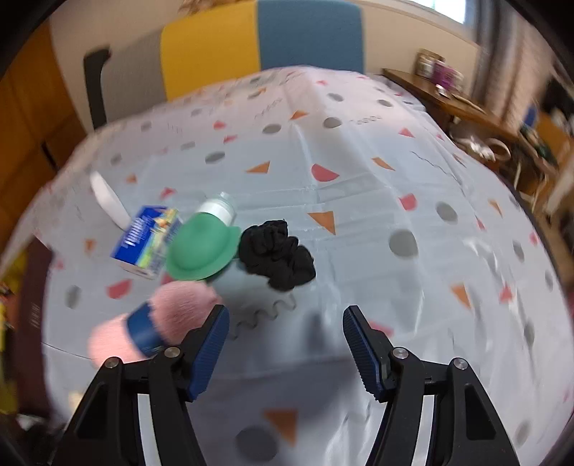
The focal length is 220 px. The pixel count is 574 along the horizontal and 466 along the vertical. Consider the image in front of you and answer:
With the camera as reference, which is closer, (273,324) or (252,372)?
(252,372)

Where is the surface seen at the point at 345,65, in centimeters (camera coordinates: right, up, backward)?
(21.5, 66.3, -55.8)

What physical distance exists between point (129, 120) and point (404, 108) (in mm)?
804

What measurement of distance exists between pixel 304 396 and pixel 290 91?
47.5cm

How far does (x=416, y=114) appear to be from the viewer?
37.4cm

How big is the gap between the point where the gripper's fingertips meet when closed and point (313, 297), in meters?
0.049

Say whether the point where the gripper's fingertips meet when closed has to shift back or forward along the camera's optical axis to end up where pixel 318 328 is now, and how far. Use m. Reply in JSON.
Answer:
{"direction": "forward", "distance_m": 0.030}

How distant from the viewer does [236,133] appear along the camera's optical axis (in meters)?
0.328

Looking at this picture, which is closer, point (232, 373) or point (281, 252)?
point (232, 373)

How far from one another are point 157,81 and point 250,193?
83.0 cm

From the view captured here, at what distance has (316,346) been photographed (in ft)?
0.497

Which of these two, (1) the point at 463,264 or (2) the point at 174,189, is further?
(2) the point at 174,189

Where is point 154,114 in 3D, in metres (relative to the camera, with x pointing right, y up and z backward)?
(-0.393, 0.405, -0.480)

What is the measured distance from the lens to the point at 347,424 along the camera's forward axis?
11.5 centimetres

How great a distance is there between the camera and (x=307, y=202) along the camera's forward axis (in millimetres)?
228

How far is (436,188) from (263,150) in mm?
242

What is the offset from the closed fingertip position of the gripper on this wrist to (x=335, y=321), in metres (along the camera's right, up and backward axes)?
(0.038, -0.018, -0.031)

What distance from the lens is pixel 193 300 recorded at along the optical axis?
14.5cm

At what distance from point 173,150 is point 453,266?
44.8cm

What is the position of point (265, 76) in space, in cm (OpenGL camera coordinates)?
(-5.8, 49.7, -48.3)

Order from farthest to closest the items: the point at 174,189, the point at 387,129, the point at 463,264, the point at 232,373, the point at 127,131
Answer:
the point at 127,131
the point at 387,129
the point at 174,189
the point at 463,264
the point at 232,373

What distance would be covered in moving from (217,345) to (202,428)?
0.096m

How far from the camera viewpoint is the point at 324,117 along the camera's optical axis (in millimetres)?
284

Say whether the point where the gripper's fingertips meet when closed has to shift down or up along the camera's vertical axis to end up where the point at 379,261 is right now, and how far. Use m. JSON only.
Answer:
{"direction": "up", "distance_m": 0.027}

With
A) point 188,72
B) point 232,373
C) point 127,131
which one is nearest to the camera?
point 232,373

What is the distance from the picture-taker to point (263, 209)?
22.8cm

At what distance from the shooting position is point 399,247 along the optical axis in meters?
0.183
